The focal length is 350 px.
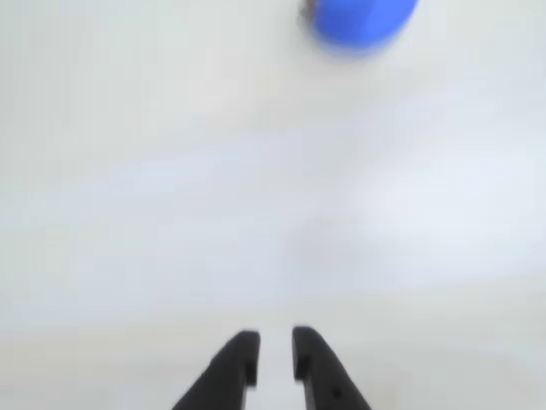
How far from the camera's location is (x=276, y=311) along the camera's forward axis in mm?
202

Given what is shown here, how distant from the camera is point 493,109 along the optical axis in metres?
0.208

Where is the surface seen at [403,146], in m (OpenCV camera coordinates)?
(0.073, -0.033, 0.214)

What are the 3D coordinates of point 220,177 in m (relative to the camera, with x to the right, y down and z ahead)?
(-0.034, -0.017, 0.223)

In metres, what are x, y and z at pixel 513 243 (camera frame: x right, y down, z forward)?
(0.121, 0.020, 0.194)

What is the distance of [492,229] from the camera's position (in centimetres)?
19.7

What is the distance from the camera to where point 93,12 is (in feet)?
0.895

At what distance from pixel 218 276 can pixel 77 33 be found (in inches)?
8.88

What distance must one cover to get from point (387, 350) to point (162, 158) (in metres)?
0.179

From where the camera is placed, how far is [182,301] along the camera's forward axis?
0.691 feet

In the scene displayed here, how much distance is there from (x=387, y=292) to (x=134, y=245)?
0.523ft

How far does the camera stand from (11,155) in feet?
0.830

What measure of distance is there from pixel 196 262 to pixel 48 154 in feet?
0.477

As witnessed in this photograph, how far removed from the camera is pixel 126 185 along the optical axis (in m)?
0.232

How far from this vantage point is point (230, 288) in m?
0.209

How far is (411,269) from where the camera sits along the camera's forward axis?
0.651 feet

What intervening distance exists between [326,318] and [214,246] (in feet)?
0.260

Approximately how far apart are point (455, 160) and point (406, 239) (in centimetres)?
5.0
